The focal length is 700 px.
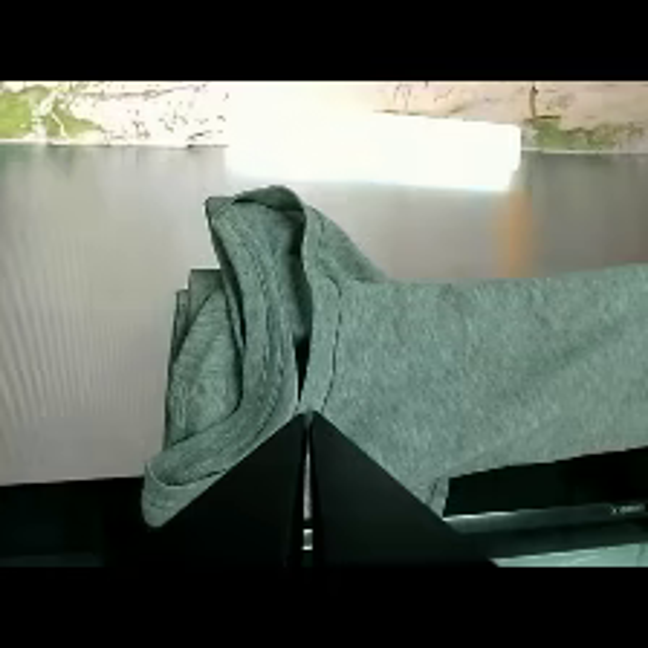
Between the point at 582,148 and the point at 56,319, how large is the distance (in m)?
0.34

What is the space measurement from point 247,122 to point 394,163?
9.2cm

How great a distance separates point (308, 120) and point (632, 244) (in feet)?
0.75

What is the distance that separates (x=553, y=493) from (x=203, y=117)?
329 mm

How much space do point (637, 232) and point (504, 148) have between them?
109mm

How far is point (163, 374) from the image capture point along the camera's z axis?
0.39m

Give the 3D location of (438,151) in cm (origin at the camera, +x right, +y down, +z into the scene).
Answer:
(8.3, -11.1, 42.1)

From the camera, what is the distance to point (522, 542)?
18.02 inches

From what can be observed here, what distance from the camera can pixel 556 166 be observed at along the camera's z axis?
1.448ft

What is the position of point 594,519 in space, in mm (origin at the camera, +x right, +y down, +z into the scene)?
(199, 126, 474)

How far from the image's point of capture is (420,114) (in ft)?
1.35

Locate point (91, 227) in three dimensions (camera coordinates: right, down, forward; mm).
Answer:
(-114, -58, 375)

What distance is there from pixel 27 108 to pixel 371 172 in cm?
19.2

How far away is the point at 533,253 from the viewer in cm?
43.8

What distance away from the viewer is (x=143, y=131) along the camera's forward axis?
379 mm

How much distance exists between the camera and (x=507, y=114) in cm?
41.8

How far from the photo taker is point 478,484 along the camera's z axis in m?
0.45

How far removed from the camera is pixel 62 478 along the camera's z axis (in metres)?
0.38
